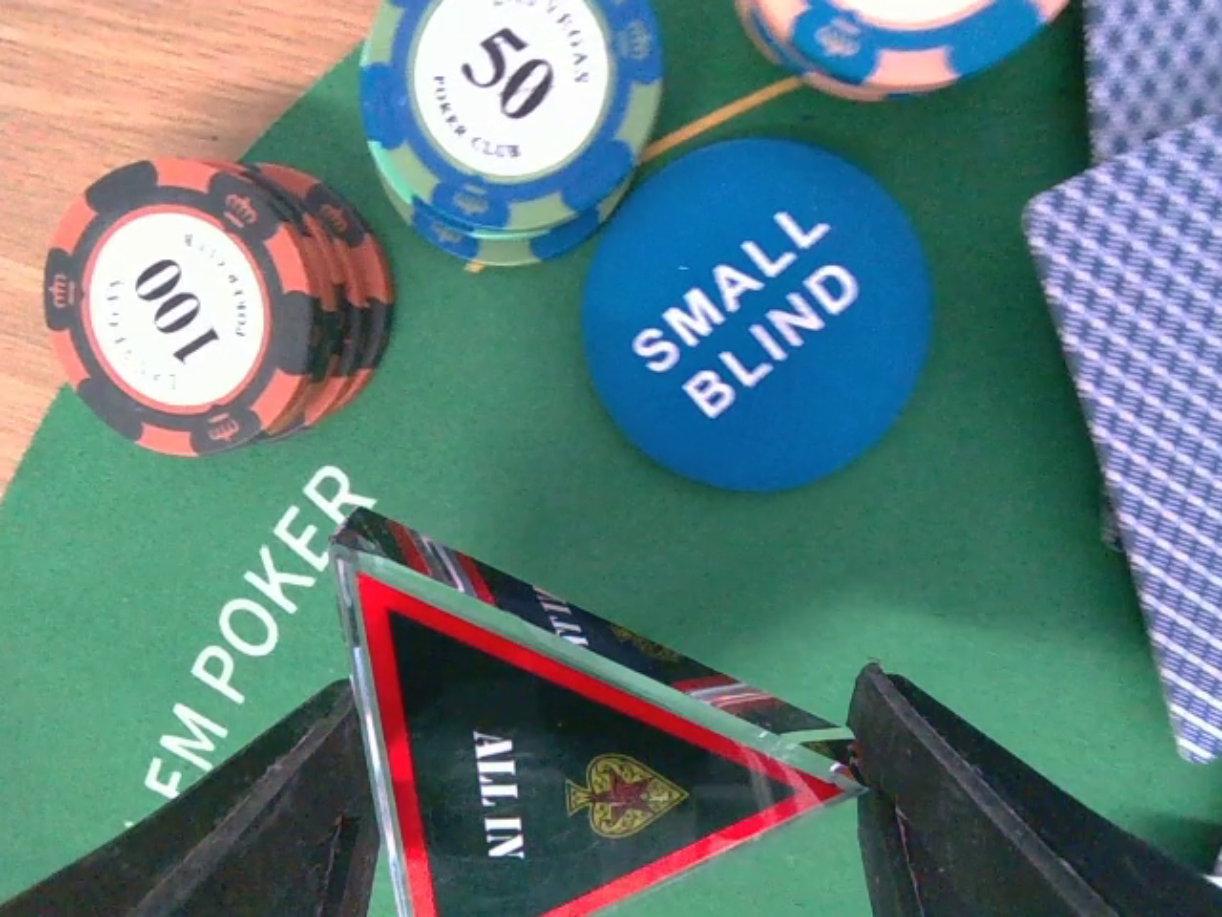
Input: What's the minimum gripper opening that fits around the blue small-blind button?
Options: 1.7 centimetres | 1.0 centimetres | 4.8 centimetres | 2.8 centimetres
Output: 4.8 centimetres
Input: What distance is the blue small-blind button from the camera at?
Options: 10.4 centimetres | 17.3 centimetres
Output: 10.4 centimetres
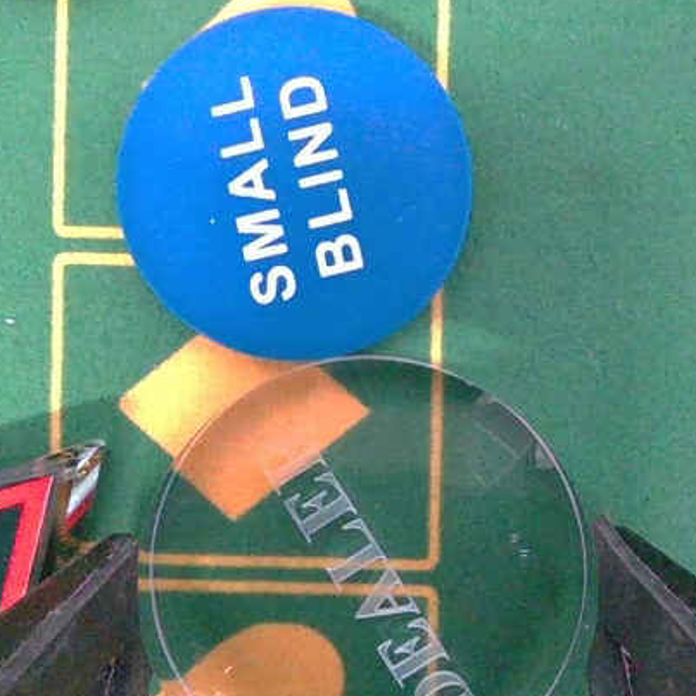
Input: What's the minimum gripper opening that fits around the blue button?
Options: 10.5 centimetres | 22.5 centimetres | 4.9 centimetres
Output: 4.9 centimetres
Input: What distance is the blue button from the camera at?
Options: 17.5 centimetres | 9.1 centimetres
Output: 9.1 centimetres
